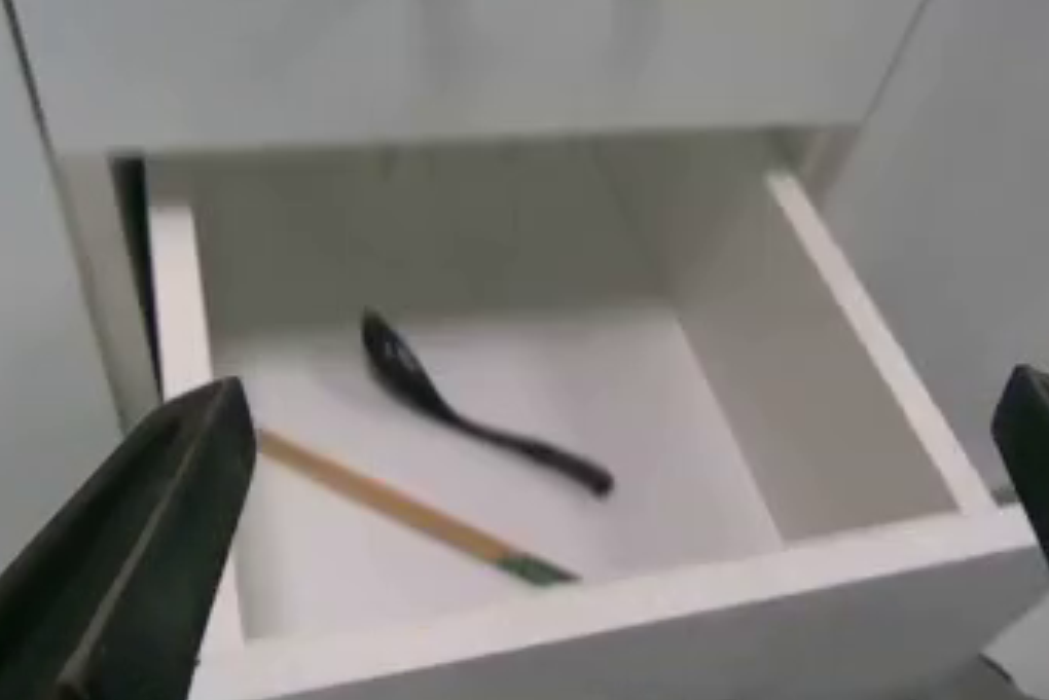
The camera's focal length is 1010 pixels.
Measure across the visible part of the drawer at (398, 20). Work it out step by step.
True size ≈ 37.1 cm
Edge pixels: (20, 20), (908, 20)
Size in pixels = 908 − 20 = 888 px
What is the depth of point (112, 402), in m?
0.522
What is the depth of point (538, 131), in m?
0.452
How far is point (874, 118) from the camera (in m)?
0.513
